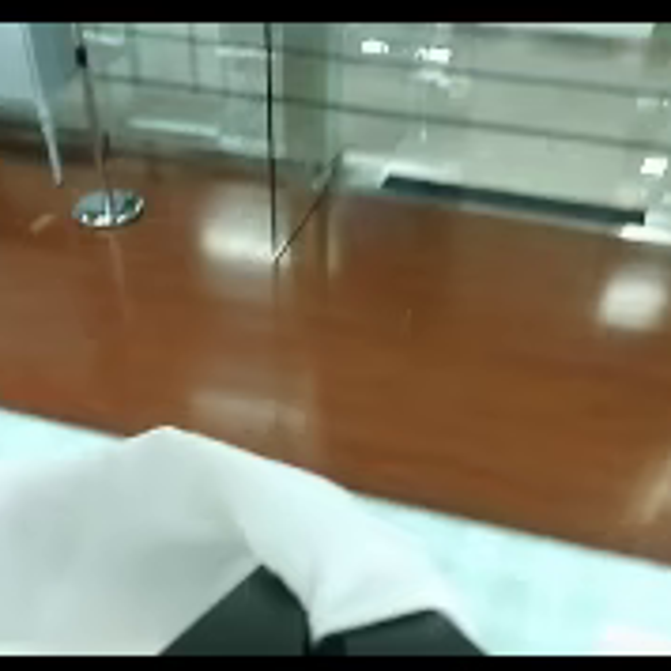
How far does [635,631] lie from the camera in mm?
817

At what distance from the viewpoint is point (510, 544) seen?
2.965 ft

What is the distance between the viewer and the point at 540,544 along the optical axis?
0.904m

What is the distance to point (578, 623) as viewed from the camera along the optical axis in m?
0.824

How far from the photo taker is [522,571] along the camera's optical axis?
0.875m

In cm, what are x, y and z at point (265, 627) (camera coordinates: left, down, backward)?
(1.1, 4.7, -13.7)

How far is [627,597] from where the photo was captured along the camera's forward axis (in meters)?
0.849

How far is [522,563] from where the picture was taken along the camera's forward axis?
34.72 inches

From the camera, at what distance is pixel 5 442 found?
3.334ft

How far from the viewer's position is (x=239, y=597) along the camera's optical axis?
0.150 m
